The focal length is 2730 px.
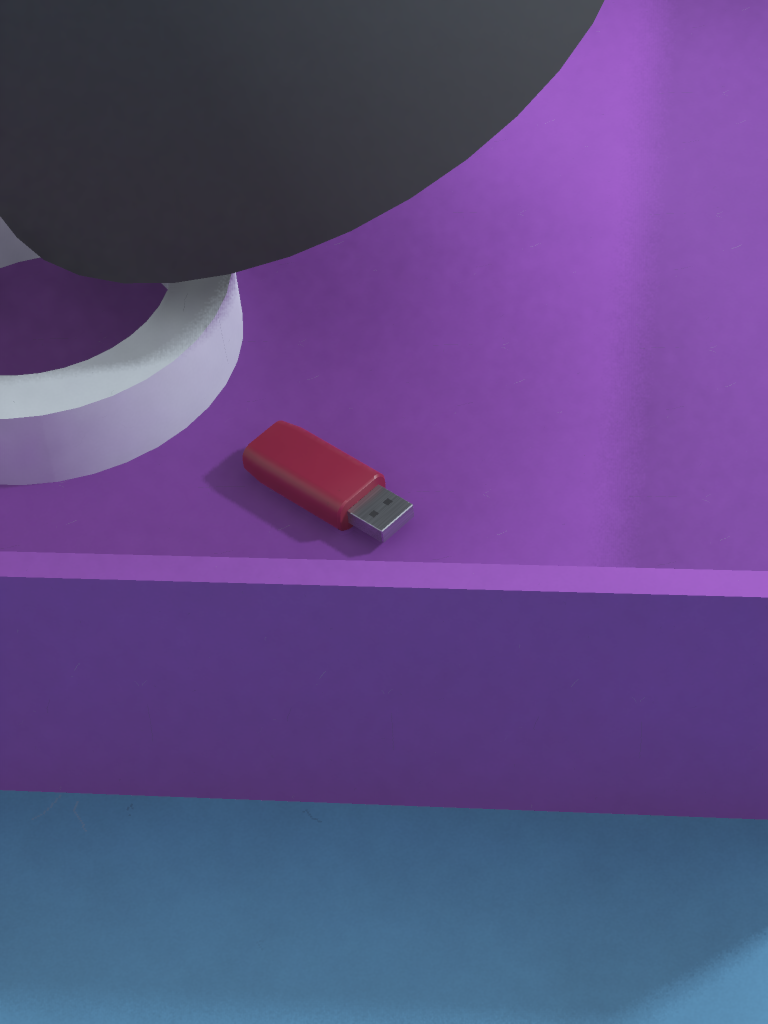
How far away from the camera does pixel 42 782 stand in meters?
0.64

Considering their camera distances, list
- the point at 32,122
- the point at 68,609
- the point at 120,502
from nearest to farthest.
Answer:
the point at 68,609
the point at 32,122
the point at 120,502

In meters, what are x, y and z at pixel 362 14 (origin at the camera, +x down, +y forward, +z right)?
(-0.117, 0.641, -0.005)

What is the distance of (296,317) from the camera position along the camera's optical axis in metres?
0.75

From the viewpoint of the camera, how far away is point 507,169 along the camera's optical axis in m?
0.79

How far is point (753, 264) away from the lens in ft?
2.46

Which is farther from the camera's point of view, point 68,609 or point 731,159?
point 731,159

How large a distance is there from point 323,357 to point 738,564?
13.4 cm

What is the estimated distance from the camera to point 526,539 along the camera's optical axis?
26.94 inches

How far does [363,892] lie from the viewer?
0.62 metres

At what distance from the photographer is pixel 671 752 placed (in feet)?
1.99

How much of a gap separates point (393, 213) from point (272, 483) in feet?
0.38

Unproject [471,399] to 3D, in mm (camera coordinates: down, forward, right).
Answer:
(-30, 721, 23)

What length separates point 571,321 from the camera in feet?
2.43

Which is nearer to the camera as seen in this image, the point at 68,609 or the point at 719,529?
the point at 68,609

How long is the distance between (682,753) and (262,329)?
20.1 cm

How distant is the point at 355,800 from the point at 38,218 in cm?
17.8

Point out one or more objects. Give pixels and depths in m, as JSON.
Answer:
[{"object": "USB stick", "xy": [325, 481], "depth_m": 0.690}]
